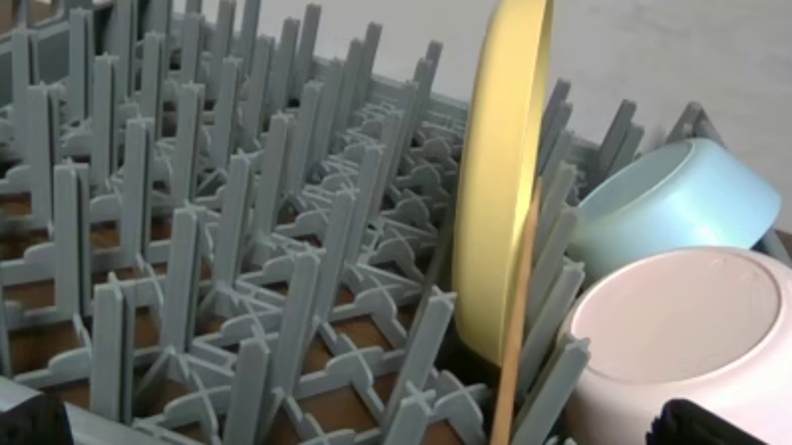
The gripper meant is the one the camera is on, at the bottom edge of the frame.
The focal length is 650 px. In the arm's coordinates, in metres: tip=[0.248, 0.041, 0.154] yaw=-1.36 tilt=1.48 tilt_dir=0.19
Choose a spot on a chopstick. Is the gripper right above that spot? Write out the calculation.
Chopstick: pixel (504, 440)
Spot straight below the gripper: below the image
Offset right in the image ≈ 0.089 m
Offset up in the image ≈ 0.110 m
Image right, in the arm's axes = (cos(yaw), sin(yaw)) = (cos(-1.36), sin(-1.36)) = (0.209, -0.978)
Image up, in the arm's axes = (-sin(yaw), cos(yaw)) = (0.978, 0.209)
Move = offset right * image right + offset up * image up = 0.089 * (0.209, -0.978) + 0.110 * (0.978, 0.209) = (0.126, -0.064) m
Target = tip + move = (0.248, 0.041) + (0.126, -0.064) = (0.374, -0.023) m
Distance to move = sqrt(0.126^2 + (-0.064)^2) = 0.141 m
Lined up (within 0.02 m)? 0.141 >= 0.02, so no
